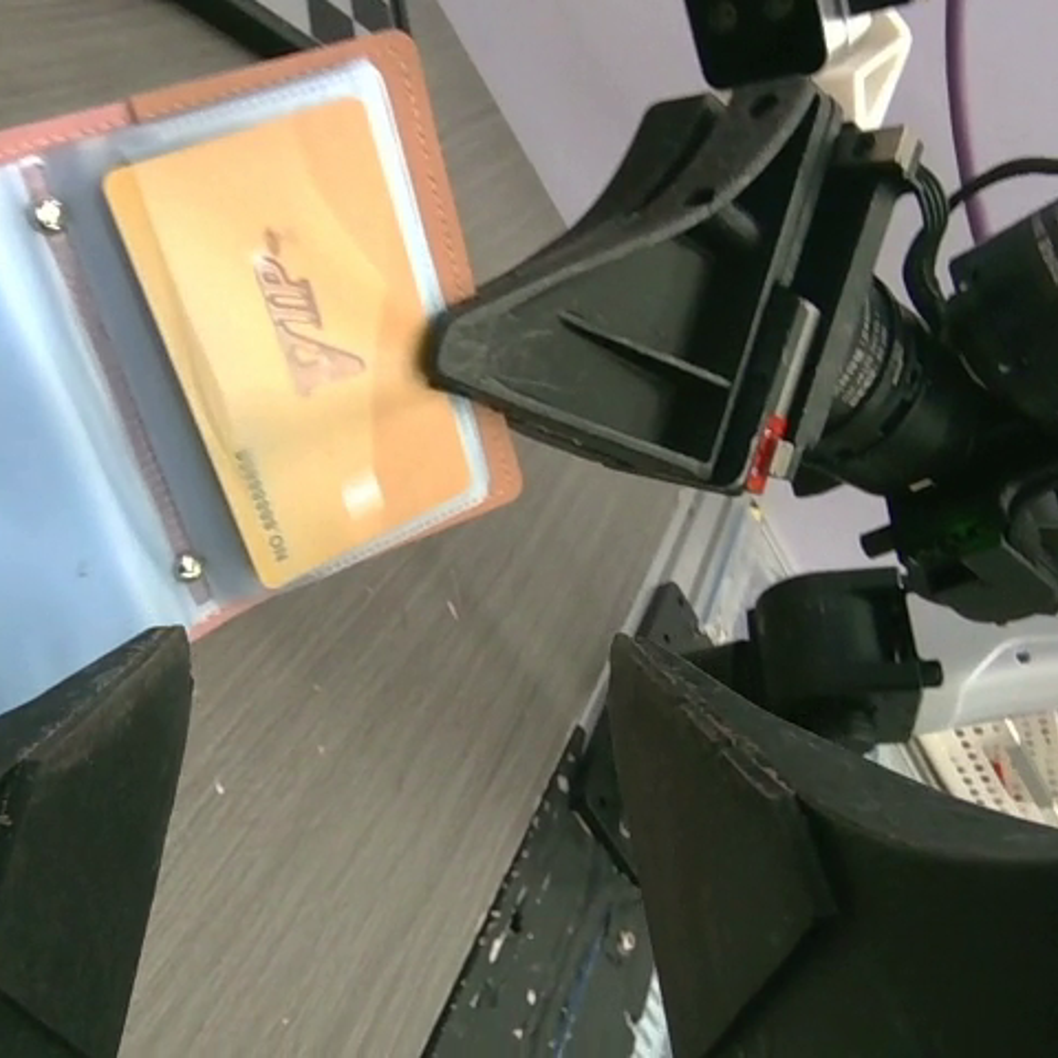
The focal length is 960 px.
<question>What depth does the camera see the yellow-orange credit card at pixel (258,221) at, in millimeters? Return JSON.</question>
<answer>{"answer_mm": 164}</answer>
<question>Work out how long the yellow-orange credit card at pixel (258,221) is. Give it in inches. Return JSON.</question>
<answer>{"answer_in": 3.0}</answer>
